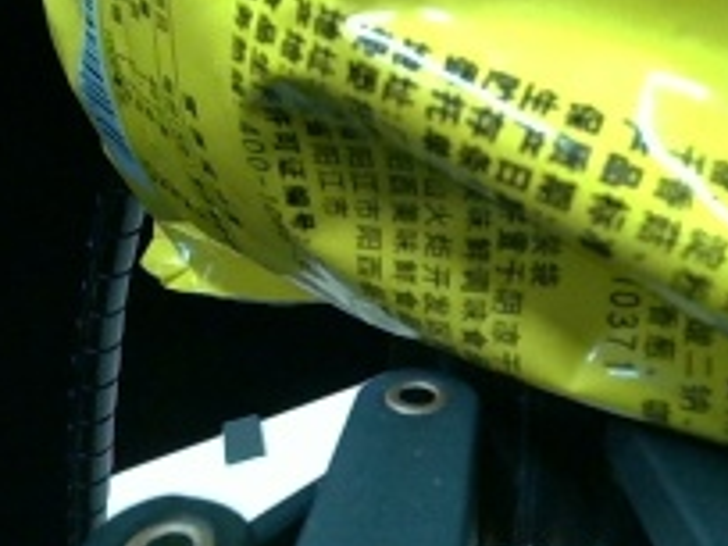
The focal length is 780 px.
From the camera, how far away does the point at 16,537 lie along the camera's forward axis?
3.152ft

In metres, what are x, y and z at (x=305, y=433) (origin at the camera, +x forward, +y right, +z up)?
(0.441, -0.032, -0.089)

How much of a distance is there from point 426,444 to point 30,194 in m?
0.81

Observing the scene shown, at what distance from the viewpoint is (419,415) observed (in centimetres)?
7.3

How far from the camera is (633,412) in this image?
0.07 m

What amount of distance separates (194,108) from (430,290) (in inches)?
1.02

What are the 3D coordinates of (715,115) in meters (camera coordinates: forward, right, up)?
(0.051, 0.024, 0.011)

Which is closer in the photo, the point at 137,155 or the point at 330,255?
the point at 330,255

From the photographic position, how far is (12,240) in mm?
809

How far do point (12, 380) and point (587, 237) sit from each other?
915 mm

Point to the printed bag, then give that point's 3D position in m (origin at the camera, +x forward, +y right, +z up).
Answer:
(665, 91), at (0.051, 0.021, 0.013)

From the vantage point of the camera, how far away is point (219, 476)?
0.42 metres

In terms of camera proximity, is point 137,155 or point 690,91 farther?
point 137,155

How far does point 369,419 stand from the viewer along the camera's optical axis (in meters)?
0.07

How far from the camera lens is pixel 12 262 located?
2.683ft

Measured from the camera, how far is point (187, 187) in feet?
0.26
